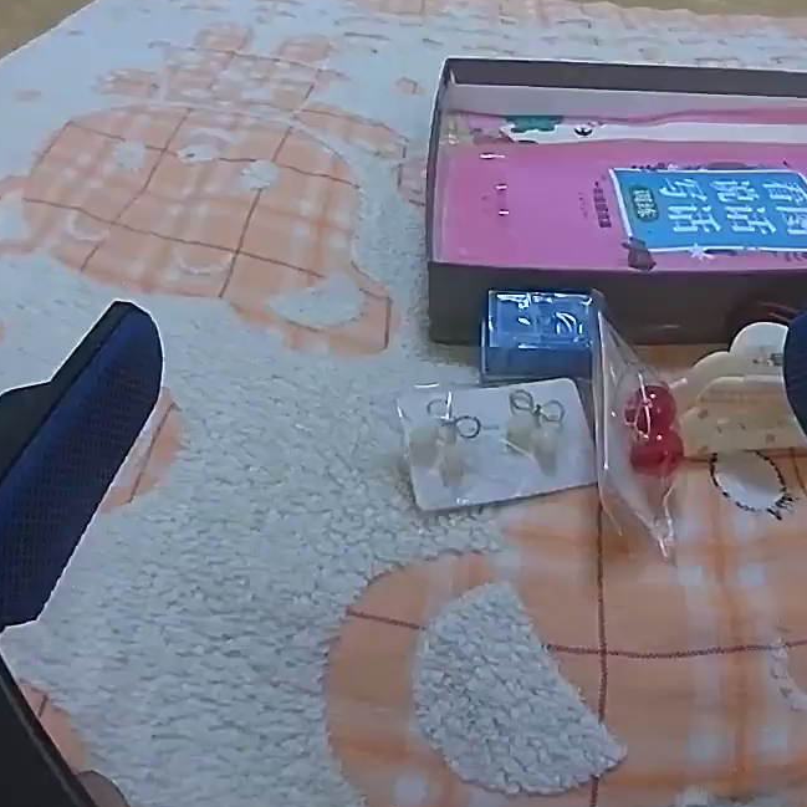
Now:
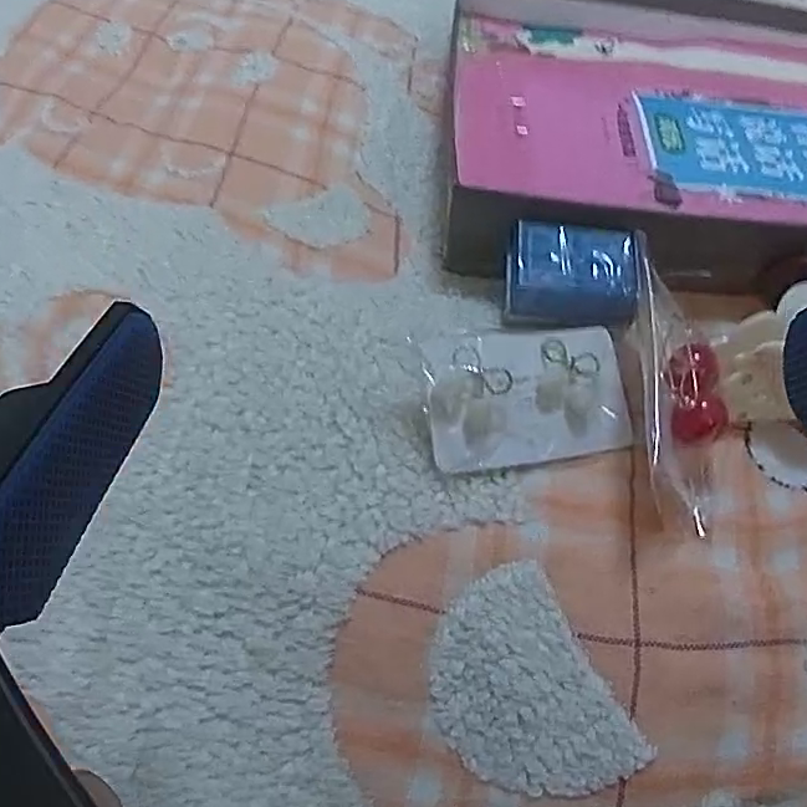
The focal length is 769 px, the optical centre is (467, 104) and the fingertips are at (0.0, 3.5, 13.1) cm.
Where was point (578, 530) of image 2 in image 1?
[549, 555]
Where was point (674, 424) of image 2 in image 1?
[633, 457]
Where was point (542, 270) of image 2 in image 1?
[512, 332]
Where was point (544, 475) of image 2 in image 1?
[517, 510]
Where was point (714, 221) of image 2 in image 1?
[684, 277]
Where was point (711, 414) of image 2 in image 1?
[667, 447]
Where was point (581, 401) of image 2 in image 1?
[549, 444]
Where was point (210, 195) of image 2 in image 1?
[220, 289]
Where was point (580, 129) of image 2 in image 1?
[558, 207]
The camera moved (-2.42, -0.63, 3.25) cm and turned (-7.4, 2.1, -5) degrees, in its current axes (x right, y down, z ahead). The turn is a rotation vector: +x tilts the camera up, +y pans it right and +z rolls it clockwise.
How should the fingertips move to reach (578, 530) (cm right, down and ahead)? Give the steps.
In image 1: (549, 555)
Lens distortion: too large to triangulate
Depth by eye ≈ 18.6 cm
Right of the camera ≈ 3.1 cm
Down from the camera ≈ 11.7 cm
Offset = (right, down, depth) - fingertips = (3.1, 11.7, 18.6) - (0.0, 3.5, 13.1) = (3.1, 8.2, 5.5) cm
Would closing now pinch that exact spot? no
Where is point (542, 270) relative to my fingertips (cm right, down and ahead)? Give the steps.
In image 1: (512, 332)
Lens distortion: small
With the camera's turn undone = (512, 332) rotated by (7.4, -2.1, 5) degrees = (468, 229)
Parallax in x = 468 - 542 = -74 px
Pixels from centre = 468 - 467 = 1 px
Depth = (focal length · move right - pixels from centre · move ahead) / parallax = (769 · (-2.42) - 1 · 3.25) / (-74) = (-1860.98 - 3.25) / (-74) = -1864.23 / (-74) = 25.2 cm
Right of the camera = (x - centre x) · depth / focal length = (542 - 467) · 25.2 / 769 = 2.5 cm
Down from the camera = (y - centre y) · depth / focal length = (270 - 104) · 25.2 / 769 = 5.4 cm
Offset = (right, down, depth) - fingertips = (2.5, 5.4, 25.2) - (0.0, 3.5, 13.1) = (2.5, 1.9, 12.1) cm
Would closing now pinch that exact spot? no
